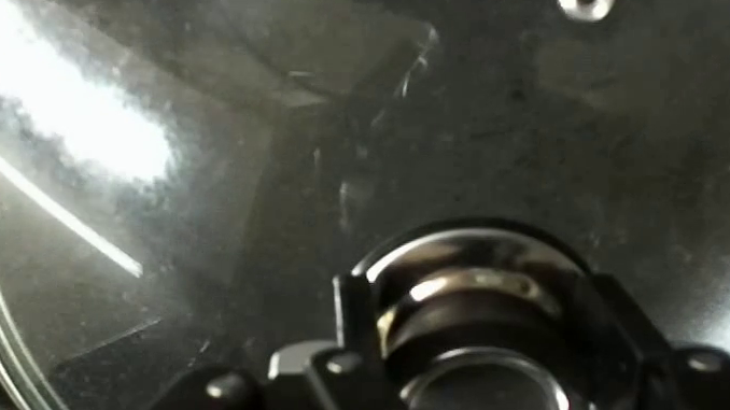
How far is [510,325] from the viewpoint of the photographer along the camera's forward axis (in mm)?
153

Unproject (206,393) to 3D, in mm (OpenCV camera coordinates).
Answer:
(-23, 28, 114)

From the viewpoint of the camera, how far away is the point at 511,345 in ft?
0.493

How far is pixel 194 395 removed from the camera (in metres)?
0.114

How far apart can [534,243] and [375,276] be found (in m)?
0.034

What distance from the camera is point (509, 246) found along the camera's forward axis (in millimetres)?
167

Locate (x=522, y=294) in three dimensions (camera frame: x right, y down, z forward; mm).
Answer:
(33, 19, 164)

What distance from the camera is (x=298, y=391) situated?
12.5 centimetres

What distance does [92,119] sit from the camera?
0.198 m

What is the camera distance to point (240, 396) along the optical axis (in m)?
0.114

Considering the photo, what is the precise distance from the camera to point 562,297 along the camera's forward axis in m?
0.168

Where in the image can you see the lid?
(246, 82)
